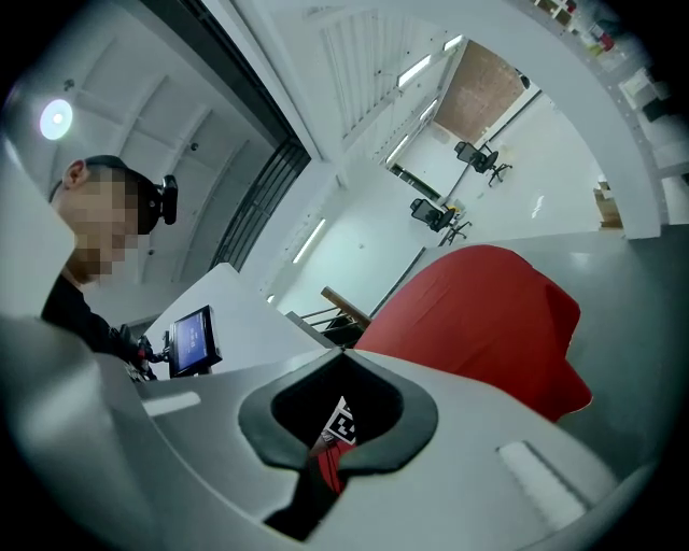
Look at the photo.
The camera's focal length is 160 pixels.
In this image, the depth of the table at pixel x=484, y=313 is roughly 0.31 m.
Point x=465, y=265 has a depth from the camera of 0.51 m.
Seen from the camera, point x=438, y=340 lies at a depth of 0.40 m.
